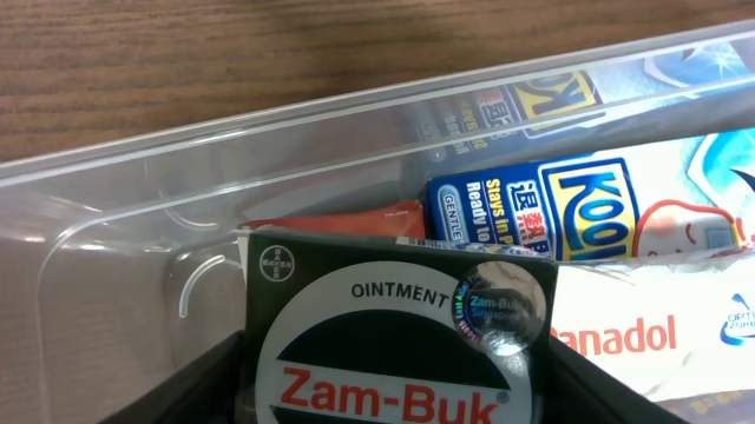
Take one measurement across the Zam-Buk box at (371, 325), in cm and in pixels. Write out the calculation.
Physical size ≈ 6.2 cm
Endpoints: (247, 325), (550, 325)
Apparent size = 550 − 247 = 303 px
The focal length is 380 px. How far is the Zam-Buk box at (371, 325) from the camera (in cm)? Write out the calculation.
Distance from the camera = focal length × physical size / apparent size = 380 × 6.2 / 303 = 7.8 cm
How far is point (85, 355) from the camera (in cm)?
16.1
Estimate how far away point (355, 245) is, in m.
0.078
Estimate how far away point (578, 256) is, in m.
0.154
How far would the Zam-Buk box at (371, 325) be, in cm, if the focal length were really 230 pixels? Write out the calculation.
Distance from the camera = focal length × physical size / apparent size = 230 × 6.2 / 303 = 4.7 cm
